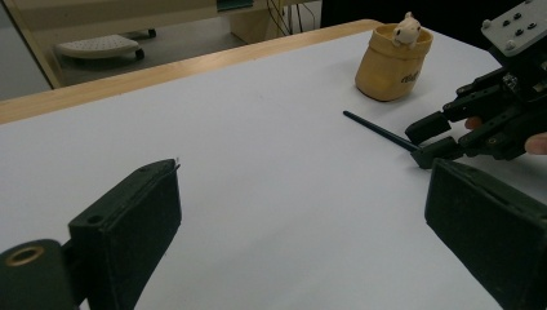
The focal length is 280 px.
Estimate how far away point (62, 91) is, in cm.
39.1
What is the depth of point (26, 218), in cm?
22.2
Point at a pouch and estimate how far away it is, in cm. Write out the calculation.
Location: (392, 63)
Opposite edges: (368, 46), (420, 67)
Apparent size = √((420 - 368)² + (67 - 46)²) = 56 px
Physical size ≈ 7.1 cm
Distance = focal length × physical size / apparent size = 280 × 7.1 / 56 = 35.5 cm
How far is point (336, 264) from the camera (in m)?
0.206
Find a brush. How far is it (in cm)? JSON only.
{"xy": [381, 131], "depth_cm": 31.7}
